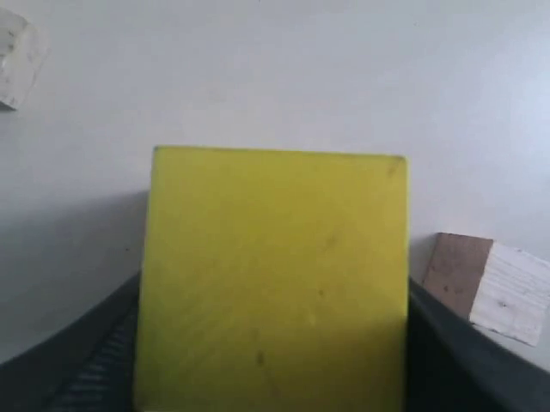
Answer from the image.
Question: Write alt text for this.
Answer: A close-up of a block held above a pale surface, with smaller pieces lying nearby.

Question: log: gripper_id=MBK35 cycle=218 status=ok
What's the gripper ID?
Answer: The gripper ID is MBK35.

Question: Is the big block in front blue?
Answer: No, it's yellow.

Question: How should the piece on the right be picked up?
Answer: Grip it gently by two opposite sides.

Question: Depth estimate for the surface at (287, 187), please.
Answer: 86 millimeters

